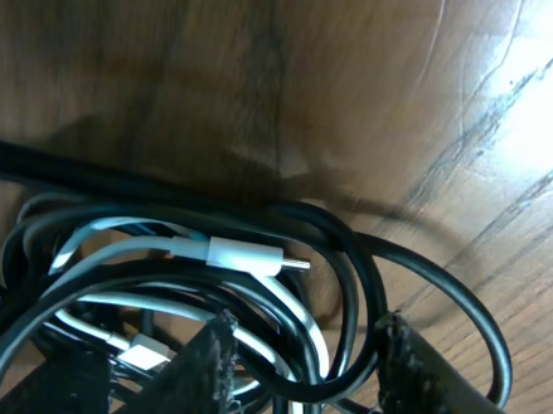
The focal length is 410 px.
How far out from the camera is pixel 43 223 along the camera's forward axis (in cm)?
11.0

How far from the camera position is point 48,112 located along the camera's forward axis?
0.104 metres

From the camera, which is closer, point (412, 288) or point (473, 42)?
point (473, 42)

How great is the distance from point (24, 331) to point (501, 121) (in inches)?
4.79

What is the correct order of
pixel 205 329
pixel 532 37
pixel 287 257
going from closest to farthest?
pixel 532 37
pixel 205 329
pixel 287 257

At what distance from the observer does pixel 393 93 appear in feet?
0.262

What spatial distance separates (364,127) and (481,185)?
0.029 m

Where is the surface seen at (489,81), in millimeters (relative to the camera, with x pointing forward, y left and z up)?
(74, -40, 23)

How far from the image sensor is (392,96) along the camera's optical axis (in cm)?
8.0

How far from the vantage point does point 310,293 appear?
125mm

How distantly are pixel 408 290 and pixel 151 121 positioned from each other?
0.082 meters

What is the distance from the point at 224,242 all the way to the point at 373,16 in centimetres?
5.7

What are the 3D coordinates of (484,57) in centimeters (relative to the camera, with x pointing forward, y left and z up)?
(7.1, -3.7, 2.7)

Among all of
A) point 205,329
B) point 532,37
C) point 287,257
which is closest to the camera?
point 532,37

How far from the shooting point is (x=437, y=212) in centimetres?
9.5

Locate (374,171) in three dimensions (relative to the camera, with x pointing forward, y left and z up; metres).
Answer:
(0.092, -0.023, 0.008)

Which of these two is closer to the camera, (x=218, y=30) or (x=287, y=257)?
(x=218, y=30)

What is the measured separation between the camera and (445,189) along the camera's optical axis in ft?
0.297

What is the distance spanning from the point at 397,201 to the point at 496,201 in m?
0.022

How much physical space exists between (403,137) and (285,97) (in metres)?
0.026

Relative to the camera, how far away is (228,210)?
0.310 feet

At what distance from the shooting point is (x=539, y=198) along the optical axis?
86 mm

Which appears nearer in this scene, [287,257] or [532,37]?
[532,37]
